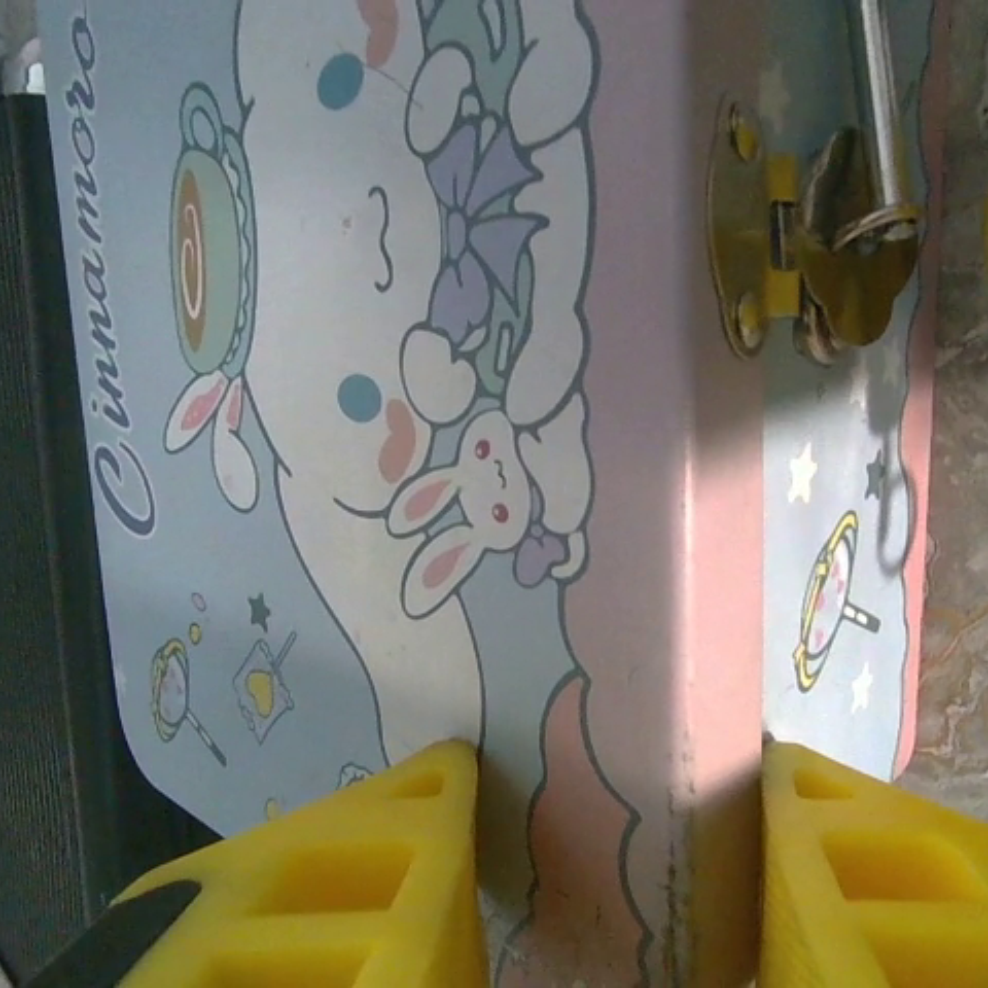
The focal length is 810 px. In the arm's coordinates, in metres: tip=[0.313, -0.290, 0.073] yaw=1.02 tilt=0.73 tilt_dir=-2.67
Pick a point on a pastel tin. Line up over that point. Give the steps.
Pastel tin: pixel (353, 412)
Spot straight below the gripper: (609, 793)
Error right in the image ≈ -0.030 m
Error up in the image ≈ 0.045 m
Image right, in the arm's axes = (cos(yaw), sin(yaw)) = (cos(1.02), sin(1.02)) = (0.523, 0.852)
Image up, in the arm's axes = (-sin(yaw), cos(yaw)) = (-0.852, 0.523)
Move = error right * image right + error up * image up = -0.030 * (0.523, 0.852) + 0.045 * (-0.852, 0.523) = (-0.054, -0.002) m
New position = tip + move = (0.313, -0.290) + (-0.054, -0.002) = (0.259, -0.292) m
Distance to move = sqrt((-0.054)^2 + (-0.002)^2) = 0.054 m
Lined up to begin with (within 0.02 m)? 0.054 >= 0.02, so no
